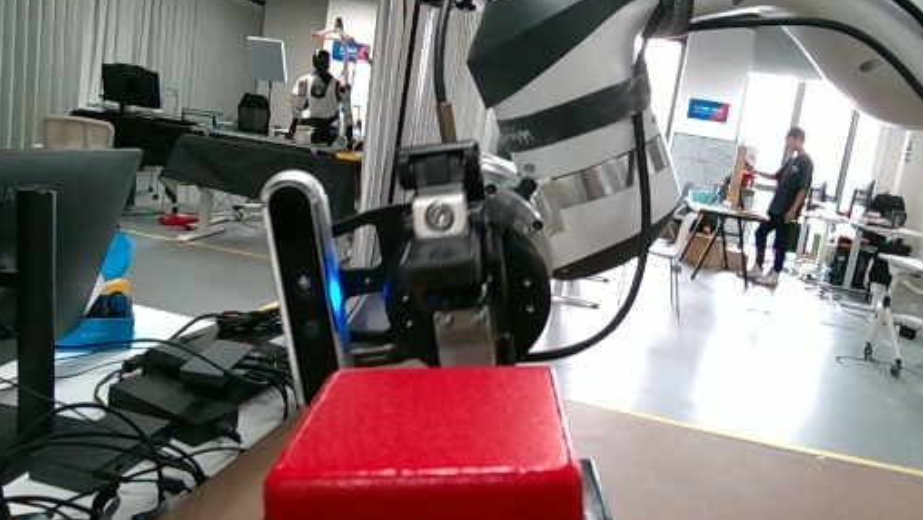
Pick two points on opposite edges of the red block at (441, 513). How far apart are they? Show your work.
Actual size: about 4.9 cm
Opposite edges: (266, 513), (580, 513)
Size in pixels = 580 - 266 = 314 px
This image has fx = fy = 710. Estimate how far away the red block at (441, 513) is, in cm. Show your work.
Distance from the camera = focal length * actual size / size in pixels = 710 * 4.9 / 314 = 11.1 cm
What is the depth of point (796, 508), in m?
1.059
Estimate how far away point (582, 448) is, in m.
1.153
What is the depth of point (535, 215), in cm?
43.0
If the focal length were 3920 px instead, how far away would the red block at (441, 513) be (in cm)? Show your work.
Distance from the camera = focal length * actual size / size in pixels = 3920 * 4.9 / 314 = 61.2 cm
